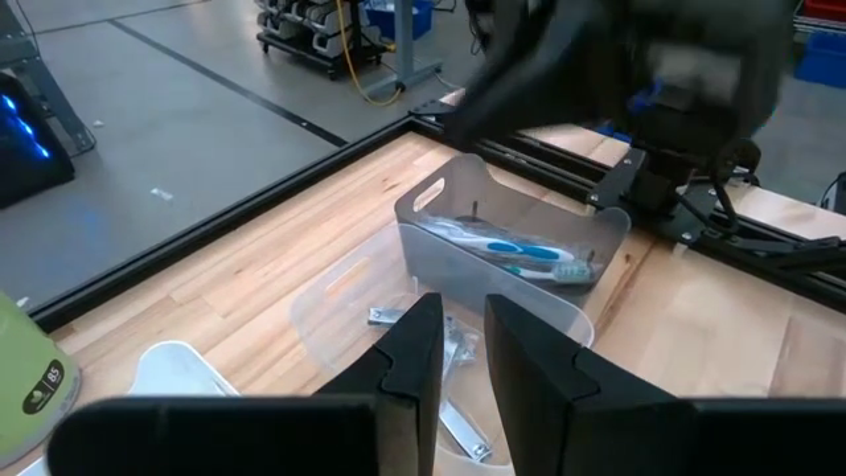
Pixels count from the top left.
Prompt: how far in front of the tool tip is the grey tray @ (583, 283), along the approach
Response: 282 millimetres.

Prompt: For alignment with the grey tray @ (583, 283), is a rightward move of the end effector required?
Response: Yes.

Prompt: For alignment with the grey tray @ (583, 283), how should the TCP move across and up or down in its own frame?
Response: Right 142 millimetres / down 125 millimetres.

